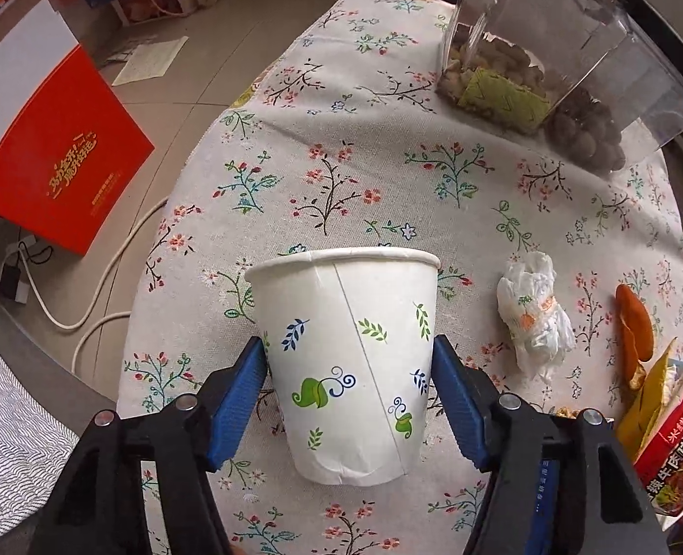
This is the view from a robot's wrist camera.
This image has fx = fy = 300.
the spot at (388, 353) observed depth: 9.2 centimeters
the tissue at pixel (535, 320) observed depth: 12.6 centimeters
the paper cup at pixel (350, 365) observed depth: 8.9 centimeters
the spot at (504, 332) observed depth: 15.6 centimeters
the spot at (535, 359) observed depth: 12.9 centimeters
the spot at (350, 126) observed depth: 17.0 centimeters
